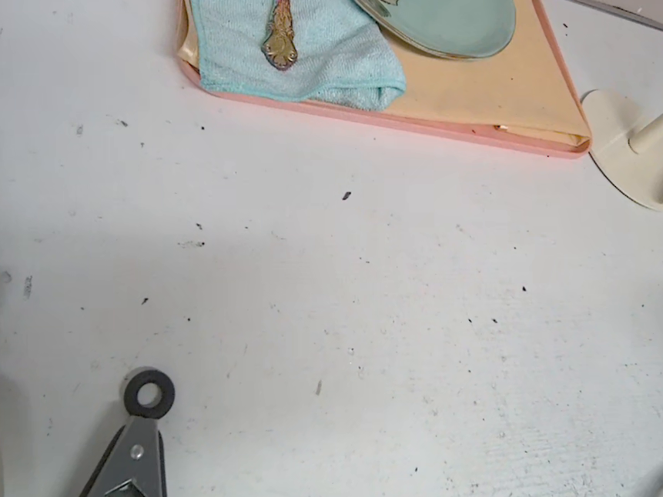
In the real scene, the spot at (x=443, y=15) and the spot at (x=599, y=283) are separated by 27 cm, point to point.
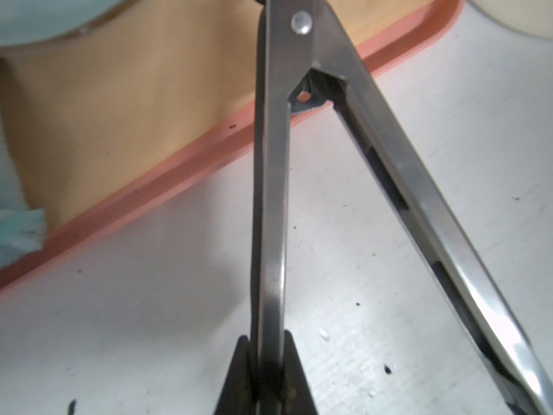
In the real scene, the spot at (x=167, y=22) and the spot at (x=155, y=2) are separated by 1 cm, point to point.
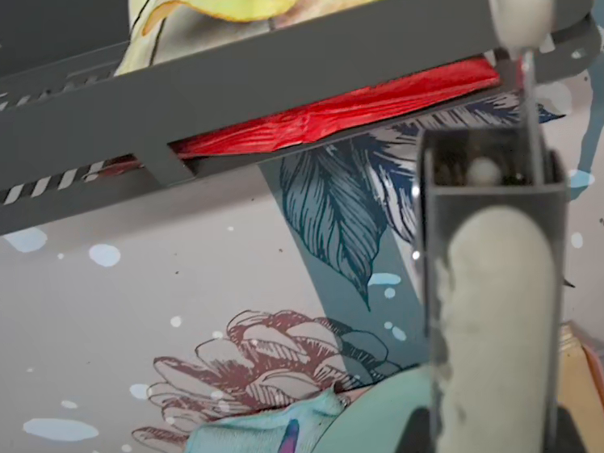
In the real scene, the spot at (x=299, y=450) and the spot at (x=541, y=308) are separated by 49 cm, point to point.
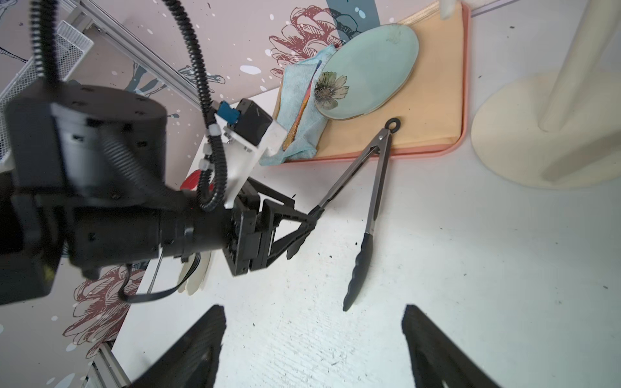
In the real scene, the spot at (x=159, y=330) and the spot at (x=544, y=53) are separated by 79 cm, point to point.
